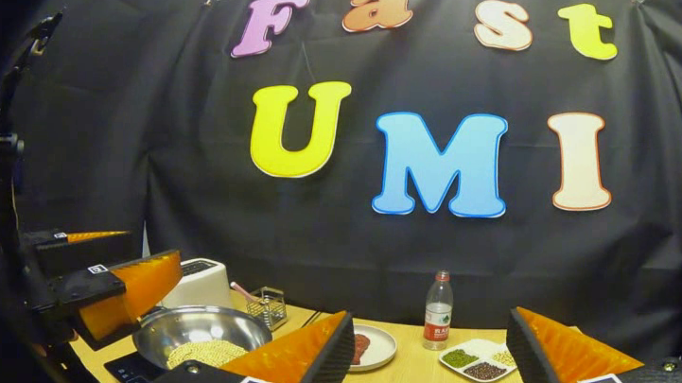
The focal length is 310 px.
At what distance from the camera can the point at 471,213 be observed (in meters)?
0.699

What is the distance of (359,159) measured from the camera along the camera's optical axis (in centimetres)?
82.3

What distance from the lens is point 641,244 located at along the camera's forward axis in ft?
1.525

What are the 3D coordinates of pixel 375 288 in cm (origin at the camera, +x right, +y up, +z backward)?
(8.4, -30.0, -78.4)

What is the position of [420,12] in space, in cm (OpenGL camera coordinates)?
(21.2, 66.4, -80.7)

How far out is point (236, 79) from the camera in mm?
977

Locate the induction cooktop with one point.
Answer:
[128, 371]

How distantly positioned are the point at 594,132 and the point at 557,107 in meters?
0.131

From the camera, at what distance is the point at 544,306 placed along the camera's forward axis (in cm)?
59.4

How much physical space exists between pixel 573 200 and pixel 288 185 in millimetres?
789

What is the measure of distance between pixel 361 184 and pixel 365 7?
701 mm

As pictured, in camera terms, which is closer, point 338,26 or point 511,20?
point 511,20

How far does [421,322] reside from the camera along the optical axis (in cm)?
73.3

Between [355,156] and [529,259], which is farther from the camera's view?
[355,156]

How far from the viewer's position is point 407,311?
29.52 inches

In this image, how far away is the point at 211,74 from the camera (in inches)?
39.78

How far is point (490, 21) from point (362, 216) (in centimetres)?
78.4
